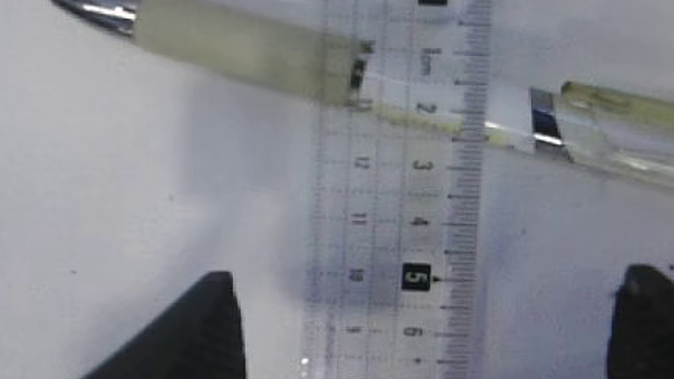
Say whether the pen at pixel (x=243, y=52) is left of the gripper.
yes

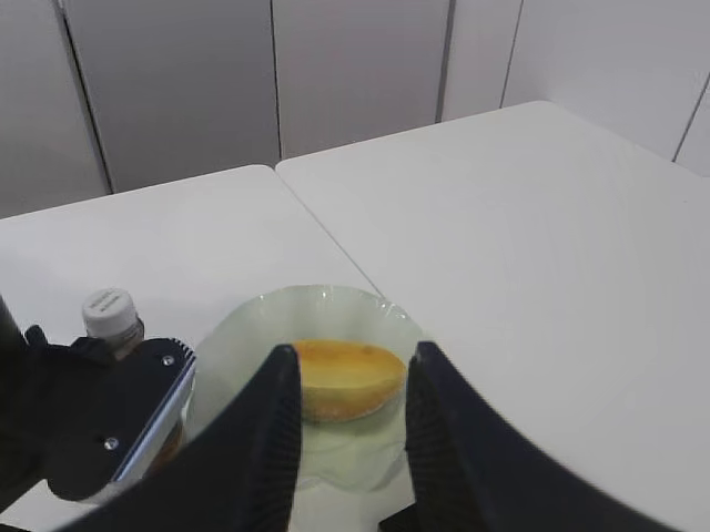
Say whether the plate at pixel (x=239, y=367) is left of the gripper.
yes

